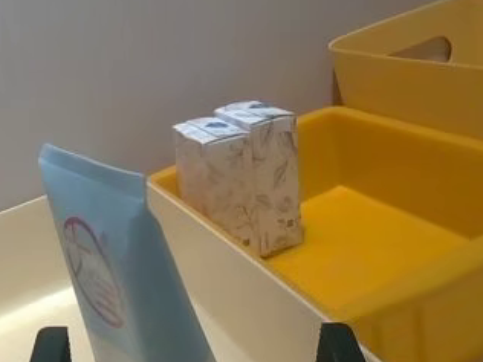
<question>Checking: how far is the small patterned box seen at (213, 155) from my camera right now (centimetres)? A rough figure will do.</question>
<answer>39</answer>
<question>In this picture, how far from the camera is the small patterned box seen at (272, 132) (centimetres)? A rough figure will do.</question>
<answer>40</answer>
